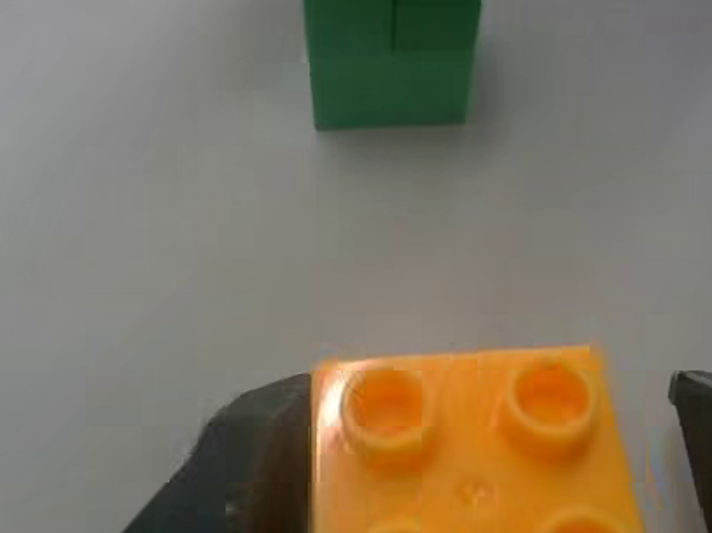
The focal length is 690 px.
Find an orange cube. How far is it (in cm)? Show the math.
Pixel: (478, 530)
Opposite edges: (314, 525), (633, 501)
Span in the image = √((633 − 314)² + (525 − 501)²) = 320 px
True span ≈ 3.5 cm
Depth = focal length × true span / span in the image = 690 × 3.5 / 320 = 7.5 cm
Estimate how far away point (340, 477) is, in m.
0.08
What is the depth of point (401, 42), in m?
0.12
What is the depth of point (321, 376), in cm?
8.4
